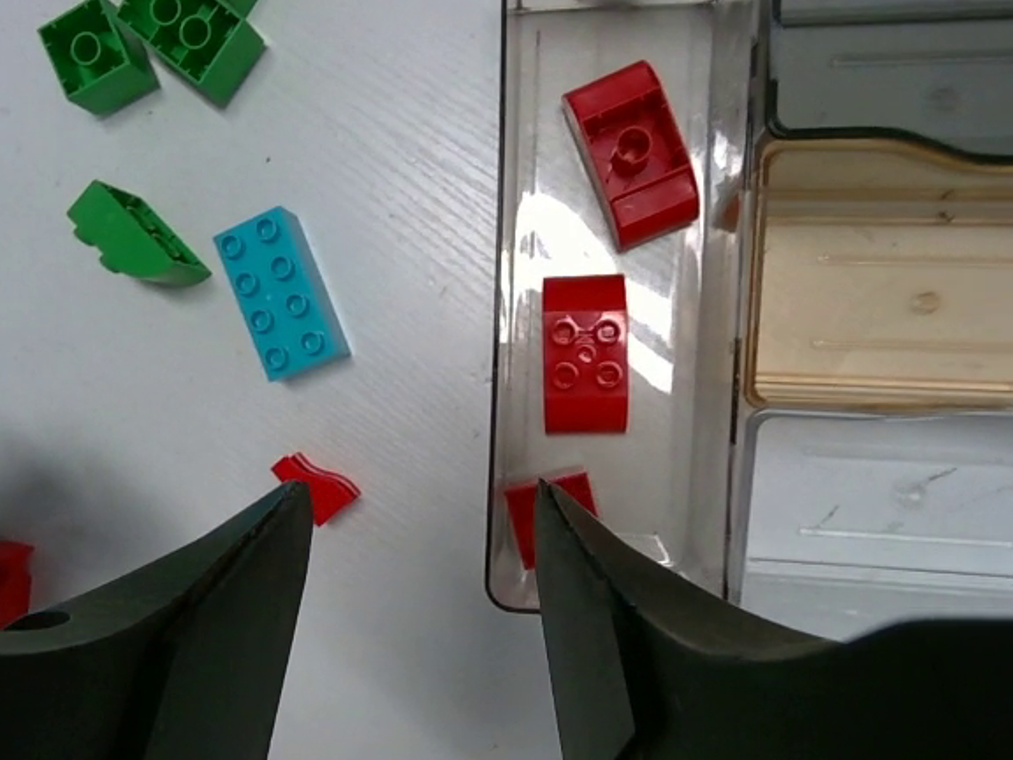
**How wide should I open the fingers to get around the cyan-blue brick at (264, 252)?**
3.4 cm

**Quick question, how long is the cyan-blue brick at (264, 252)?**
6.3 cm

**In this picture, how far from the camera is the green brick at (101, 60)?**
27.9 cm

